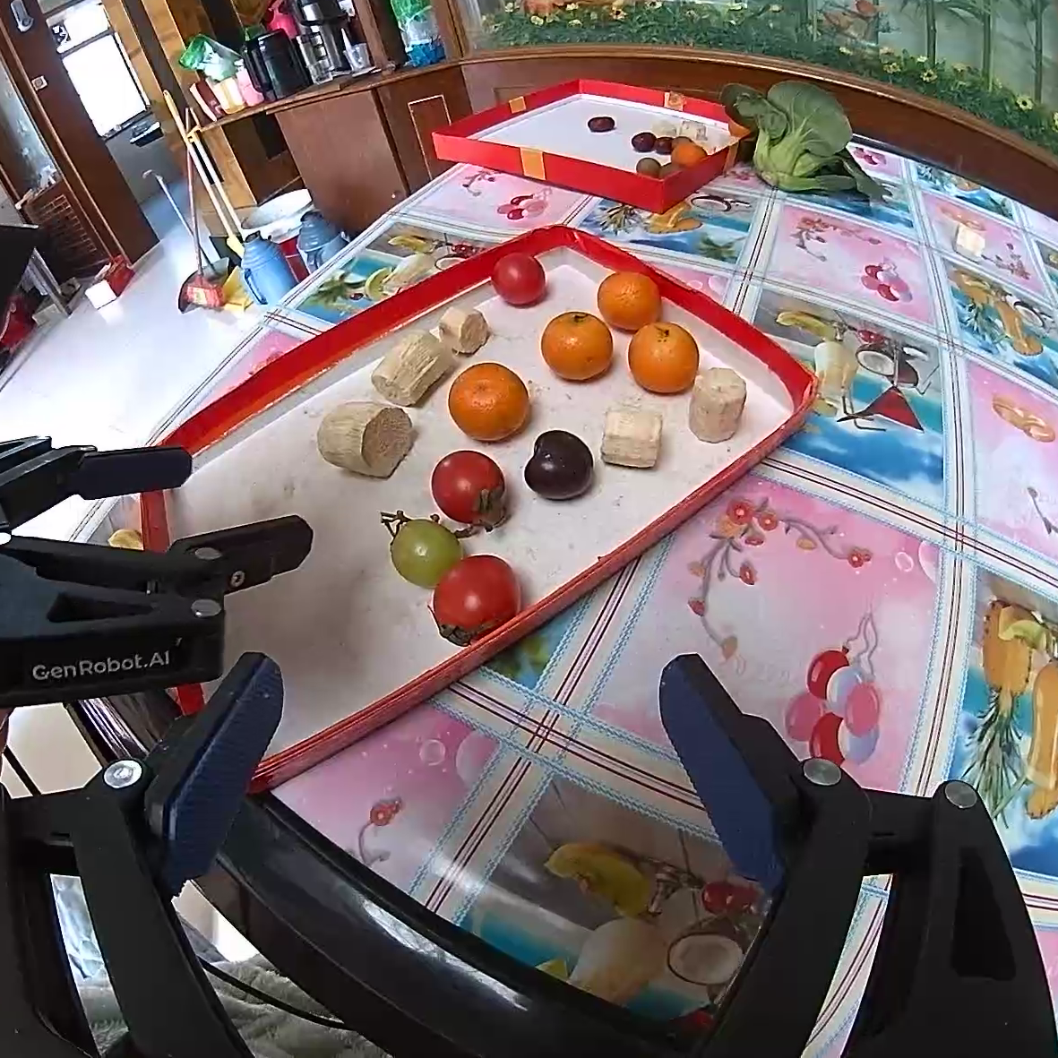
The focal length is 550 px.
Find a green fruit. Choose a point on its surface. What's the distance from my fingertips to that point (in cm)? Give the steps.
Where the fingertips would meet: pixel (472, 662), depth ≈ 12.9 cm
Green fruit: pixel (425, 550), depth ≈ 20.8 cm
Forward = object depth - fingertip depth = 20.8 - 12.9 = 7.9 cm
Right of the fingertips ≈ -1.7 cm
Down from the fingertips ≈ -2.1 cm
Straight-line distance = √(forward² + right² + down²) = √(7.9² + (-1.7)² + (-2.1)²) = 8.3 cm
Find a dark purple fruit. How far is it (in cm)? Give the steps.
Position in the image: (560, 469)
Edge pixels: (549, 498), (573, 435)
Apparent size = √((573 - 549)² + (498 - 435)²) = 67 px
True size ≈ 2.8 cm
Distance = focal length · true size / apparent size = 550 · 2.8 / 67 = 23.0 cm
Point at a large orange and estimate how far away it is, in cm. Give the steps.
Position in the image: (485, 396)
Edge pixels: (448, 402), (529, 402)
Apparent size = 529 - 448 = 81 px
True size ≈ 3.6 cm
Distance = focal length · true size / apparent size = 550 · 3.6 / 81 = 24.4 cm
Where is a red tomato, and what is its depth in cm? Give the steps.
Position in the image: (476, 595)
Edge pixels: (435, 619), (513, 573)
Apparent size = √((513 - 435)² + (619 - 573)²) = 91 px
True size ≈ 3.1 cm
Distance = focal length · true size / apparent size = 550 · 3.1 / 91 = 18.7 cm
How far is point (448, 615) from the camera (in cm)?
18.7
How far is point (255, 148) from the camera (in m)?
1.675
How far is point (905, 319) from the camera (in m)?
0.252
